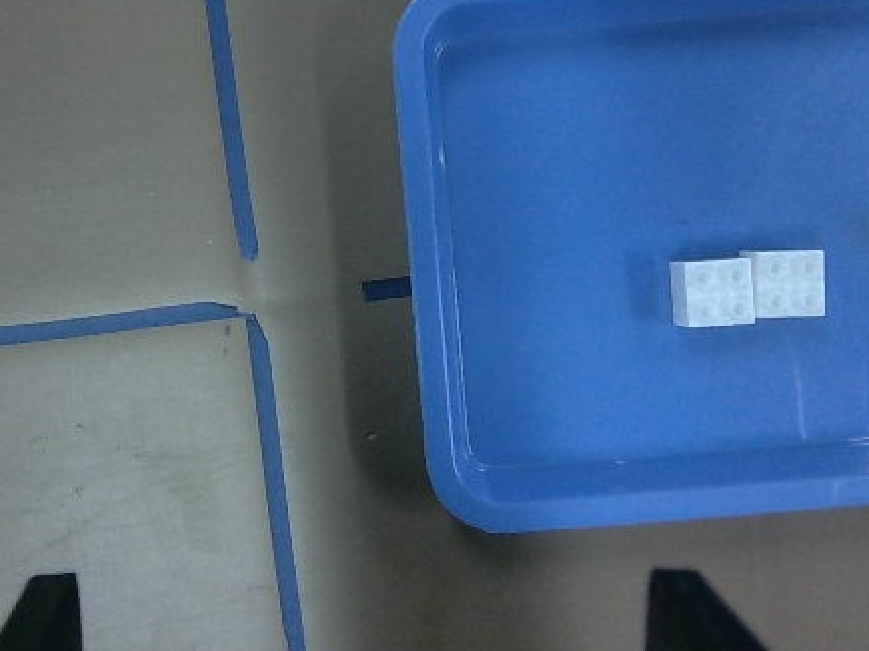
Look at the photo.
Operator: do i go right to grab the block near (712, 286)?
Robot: Yes.
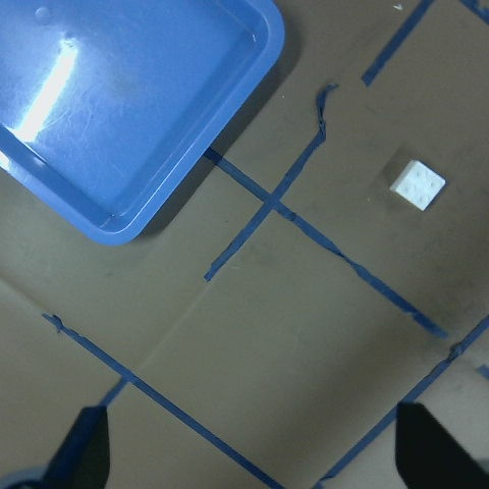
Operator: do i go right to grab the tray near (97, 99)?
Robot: No.
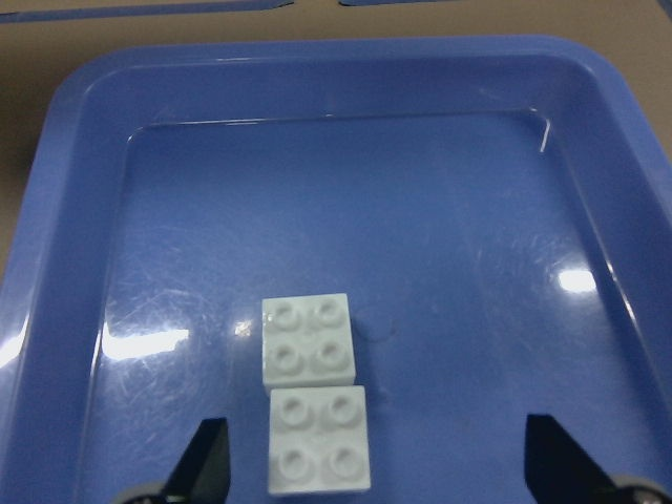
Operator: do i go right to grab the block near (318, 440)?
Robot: No.
